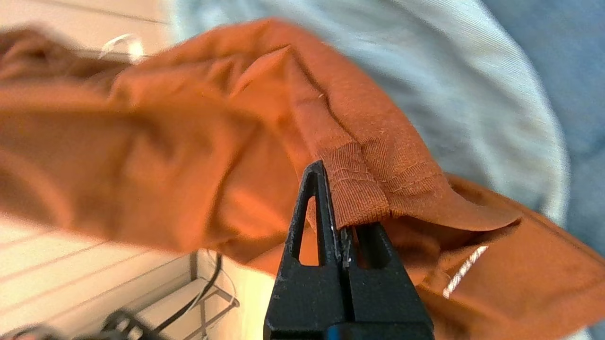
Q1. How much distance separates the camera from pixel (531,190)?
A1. 254 mm.

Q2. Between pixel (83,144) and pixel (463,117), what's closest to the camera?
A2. Pixel (83,144), I think.

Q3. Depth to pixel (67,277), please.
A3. Close to 1231 mm.

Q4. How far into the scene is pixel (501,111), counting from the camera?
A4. The depth is 245 mm.

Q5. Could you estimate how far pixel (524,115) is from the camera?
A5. I'd estimate 241 mm.

